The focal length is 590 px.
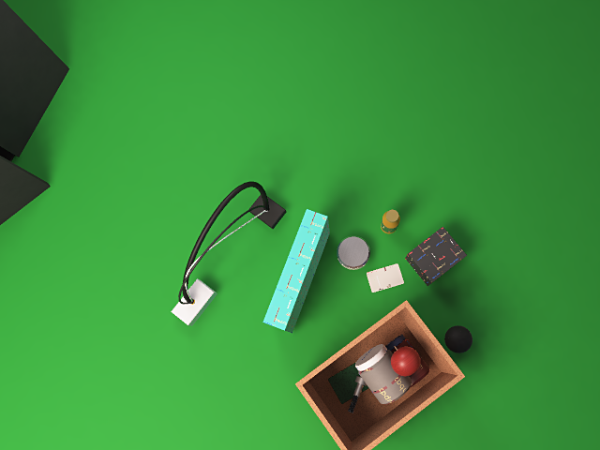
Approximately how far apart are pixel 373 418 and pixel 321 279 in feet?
1.198

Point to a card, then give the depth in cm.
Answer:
(384,277), 151.2 cm

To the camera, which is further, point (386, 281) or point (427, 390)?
point (386, 281)

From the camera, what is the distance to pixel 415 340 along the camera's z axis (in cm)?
147.1

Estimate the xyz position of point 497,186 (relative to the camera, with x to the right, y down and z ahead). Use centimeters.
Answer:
(52.1, -10.3, 154.1)

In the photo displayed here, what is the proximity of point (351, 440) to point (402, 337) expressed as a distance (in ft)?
0.927

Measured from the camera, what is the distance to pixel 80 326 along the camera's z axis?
154.4 centimetres

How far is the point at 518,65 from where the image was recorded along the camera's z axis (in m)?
1.608

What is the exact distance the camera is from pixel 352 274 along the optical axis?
1.521m

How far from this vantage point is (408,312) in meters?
1.298

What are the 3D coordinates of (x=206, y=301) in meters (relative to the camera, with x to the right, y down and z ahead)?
(-0.234, 0.192, 1.490)

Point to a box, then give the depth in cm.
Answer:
(298, 272), 133.3 cm

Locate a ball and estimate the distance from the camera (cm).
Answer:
[458, 339], 140.2 cm

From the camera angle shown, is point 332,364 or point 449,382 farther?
point 332,364

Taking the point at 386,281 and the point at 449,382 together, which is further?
the point at 386,281

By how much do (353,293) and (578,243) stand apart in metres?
0.592

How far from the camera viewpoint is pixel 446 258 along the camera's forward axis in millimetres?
1434

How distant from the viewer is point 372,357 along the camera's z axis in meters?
1.311

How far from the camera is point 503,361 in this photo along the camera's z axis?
144.7cm

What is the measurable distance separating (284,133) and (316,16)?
14.30 inches

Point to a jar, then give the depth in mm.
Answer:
(382, 375), 1306 mm
